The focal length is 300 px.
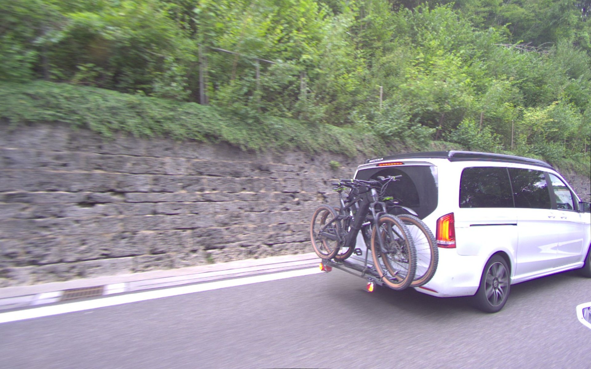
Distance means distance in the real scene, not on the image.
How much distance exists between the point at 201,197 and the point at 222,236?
80 centimetres

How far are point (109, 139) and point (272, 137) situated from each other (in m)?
3.09

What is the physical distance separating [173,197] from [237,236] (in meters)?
1.35

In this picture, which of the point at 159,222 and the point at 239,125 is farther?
the point at 239,125

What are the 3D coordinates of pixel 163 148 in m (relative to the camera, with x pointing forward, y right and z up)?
(5.53, -2.44, 0.68)

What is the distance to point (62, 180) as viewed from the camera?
467cm

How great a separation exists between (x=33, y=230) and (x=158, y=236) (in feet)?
5.43

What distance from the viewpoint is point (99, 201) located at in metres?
4.88

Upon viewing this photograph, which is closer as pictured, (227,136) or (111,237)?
(111,237)

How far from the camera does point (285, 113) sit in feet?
23.7

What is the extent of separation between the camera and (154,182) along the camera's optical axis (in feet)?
17.5

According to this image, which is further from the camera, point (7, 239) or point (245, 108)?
point (245, 108)

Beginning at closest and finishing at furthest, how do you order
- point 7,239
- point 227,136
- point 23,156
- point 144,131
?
point 7,239 → point 23,156 → point 144,131 → point 227,136

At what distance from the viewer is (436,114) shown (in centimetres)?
1039

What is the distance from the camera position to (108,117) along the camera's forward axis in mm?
5164

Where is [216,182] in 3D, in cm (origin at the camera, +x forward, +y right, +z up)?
(587, -158, 8)

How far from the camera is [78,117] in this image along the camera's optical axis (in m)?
4.96

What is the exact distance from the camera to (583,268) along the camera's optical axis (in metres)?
5.66

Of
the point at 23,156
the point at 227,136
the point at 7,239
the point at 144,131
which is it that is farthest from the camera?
the point at 227,136

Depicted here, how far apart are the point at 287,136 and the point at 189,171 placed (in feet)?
7.73

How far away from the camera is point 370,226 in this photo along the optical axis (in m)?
2.80

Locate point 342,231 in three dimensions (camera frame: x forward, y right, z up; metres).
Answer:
(2.91, 0.43, -0.42)

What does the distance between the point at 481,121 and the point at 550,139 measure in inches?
251
